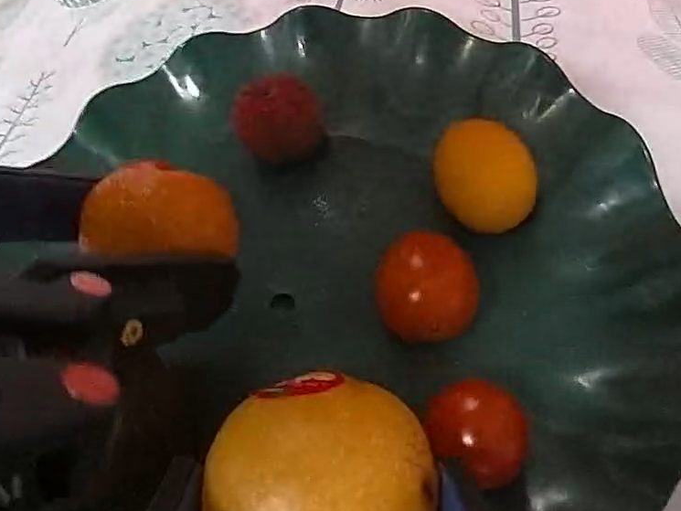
After mirroring the image left-to-right, which would appear higher, the large orange fruit seen at 151,207 or the larger yellow orange seen at 318,475? Answer: The large orange fruit.
Measuring each object's horizontal distance from the right edge of the image, which is closer, the large orange fruit seen at 151,207 or the larger yellow orange seen at 318,475? Answer: The larger yellow orange.
Suppose the image is cut in two down the middle and only the right piece is saved. Is the large orange fruit seen at 151,207 in the saved piece? Answer: No.
Moving straight from the camera at a steady speed, which of the larger yellow orange seen at 318,475 or the small red fruit seen at 272,112 would be reached sooner? Answer: The larger yellow orange.
